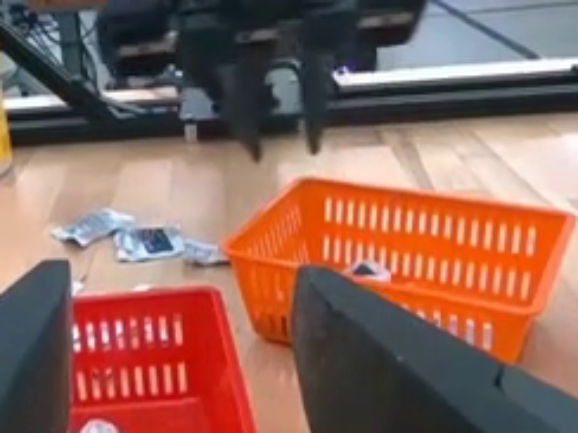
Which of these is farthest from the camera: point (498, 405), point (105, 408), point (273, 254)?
point (273, 254)

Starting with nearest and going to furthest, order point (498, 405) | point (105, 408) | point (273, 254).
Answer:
point (498, 405) < point (105, 408) < point (273, 254)

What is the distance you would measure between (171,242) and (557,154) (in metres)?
0.36

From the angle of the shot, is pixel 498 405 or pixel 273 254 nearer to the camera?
pixel 498 405

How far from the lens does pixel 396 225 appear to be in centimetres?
49.9

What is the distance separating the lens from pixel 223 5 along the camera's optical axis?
0.41 m

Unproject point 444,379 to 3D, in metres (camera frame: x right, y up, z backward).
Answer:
(0.013, -0.015, -0.075)

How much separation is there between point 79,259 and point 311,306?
18.84 inches

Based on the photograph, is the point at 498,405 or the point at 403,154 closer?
the point at 498,405

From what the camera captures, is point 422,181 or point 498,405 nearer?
point 498,405

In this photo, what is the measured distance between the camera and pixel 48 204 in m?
0.64

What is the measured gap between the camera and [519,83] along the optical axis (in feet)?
2.91

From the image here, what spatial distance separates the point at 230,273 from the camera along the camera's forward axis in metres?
0.53

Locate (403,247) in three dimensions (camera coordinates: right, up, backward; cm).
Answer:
(6.7, -1.9, -50.0)

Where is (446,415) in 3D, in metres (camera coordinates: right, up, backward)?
(0.013, -0.017, -0.070)

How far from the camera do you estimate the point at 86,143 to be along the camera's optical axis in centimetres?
79.5

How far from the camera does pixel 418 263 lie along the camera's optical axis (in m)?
0.50

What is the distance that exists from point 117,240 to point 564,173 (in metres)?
0.37

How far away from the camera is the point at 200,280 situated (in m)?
0.52

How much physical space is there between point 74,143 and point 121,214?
8.26 inches

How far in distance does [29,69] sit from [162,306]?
470mm

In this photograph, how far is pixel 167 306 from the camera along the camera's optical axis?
0.37 metres

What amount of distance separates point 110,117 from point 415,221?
0.41 m
